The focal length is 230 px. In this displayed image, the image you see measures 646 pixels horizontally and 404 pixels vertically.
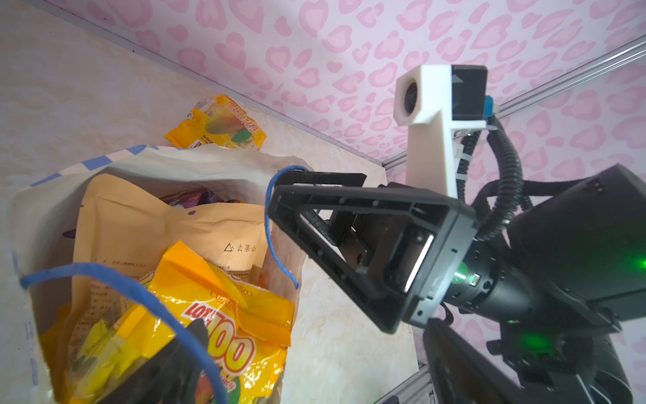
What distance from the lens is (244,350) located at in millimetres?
176

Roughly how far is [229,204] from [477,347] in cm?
85.5

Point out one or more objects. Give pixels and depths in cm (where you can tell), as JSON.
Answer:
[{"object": "tan pouch", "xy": [140, 224], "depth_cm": 20.6}, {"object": "crinkled yellow packet", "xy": [227, 336], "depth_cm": 17.6}, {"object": "purple packet", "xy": [193, 198]}, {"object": "loose yellow packet", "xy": [216, 124], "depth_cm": 43.0}]

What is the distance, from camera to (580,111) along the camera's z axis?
1.978 ft

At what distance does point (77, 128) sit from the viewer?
1.123 feet

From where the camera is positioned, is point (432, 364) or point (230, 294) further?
point (230, 294)

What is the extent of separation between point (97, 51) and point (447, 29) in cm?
67.0

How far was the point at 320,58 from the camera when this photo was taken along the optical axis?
0.52 metres

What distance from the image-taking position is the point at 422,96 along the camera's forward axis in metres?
0.14

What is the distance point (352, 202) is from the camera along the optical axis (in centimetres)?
10.9

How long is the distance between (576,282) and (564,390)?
0.253 ft

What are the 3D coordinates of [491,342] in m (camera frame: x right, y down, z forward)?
(0.142, 0.106, 0.182)

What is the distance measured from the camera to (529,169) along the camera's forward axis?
2.189 feet

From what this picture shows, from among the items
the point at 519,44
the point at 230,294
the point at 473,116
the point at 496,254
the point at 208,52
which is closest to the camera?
the point at 473,116

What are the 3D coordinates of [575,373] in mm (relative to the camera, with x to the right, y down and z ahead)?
(167, 103, 145)

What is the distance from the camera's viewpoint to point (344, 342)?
581 millimetres

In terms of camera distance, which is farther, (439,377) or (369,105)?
(369,105)

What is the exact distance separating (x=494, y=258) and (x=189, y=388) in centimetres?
18.9
